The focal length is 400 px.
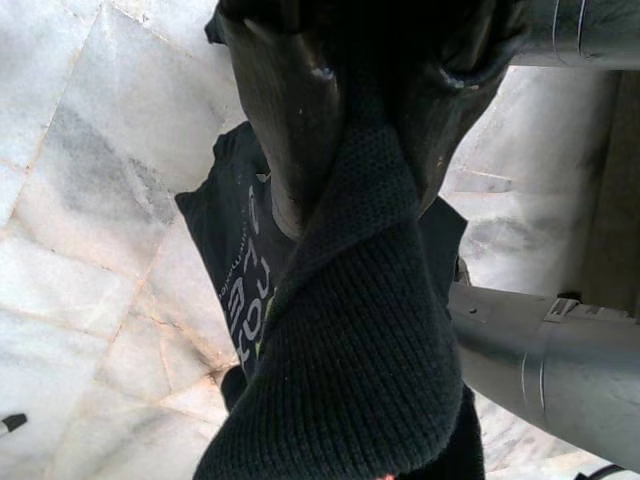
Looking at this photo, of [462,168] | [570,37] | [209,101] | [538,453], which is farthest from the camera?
[538,453]

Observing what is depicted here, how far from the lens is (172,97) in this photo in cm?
67.6

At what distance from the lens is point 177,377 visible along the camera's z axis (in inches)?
33.57

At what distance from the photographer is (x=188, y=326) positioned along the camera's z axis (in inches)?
32.28

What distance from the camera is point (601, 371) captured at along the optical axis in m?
0.240

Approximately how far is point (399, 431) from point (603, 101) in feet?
3.431

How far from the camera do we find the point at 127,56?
0.644 meters

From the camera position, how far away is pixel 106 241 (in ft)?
2.410

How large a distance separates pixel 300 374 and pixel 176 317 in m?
0.810

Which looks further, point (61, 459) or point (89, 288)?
point (61, 459)

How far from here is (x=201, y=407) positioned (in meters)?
0.889

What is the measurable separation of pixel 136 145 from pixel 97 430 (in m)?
0.623

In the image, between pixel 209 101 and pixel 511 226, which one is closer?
pixel 209 101

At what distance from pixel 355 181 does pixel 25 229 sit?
832mm

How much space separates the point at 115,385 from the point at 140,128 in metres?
0.530

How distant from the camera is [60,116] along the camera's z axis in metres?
0.657

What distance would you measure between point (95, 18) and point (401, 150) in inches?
29.55

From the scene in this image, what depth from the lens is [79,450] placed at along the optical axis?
2.864 ft

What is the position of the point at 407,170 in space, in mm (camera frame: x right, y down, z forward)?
(14, -12, 61)

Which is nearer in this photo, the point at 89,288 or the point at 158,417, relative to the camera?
the point at 89,288

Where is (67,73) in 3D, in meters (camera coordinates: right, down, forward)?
(-0.406, -0.282, 0.639)

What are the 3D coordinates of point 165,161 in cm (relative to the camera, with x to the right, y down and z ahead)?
(-27.4, -15.4, 70.8)

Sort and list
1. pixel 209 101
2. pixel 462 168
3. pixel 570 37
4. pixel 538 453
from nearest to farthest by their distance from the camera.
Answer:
pixel 570 37, pixel 209 101, pixel 462 168, pixel 538 453
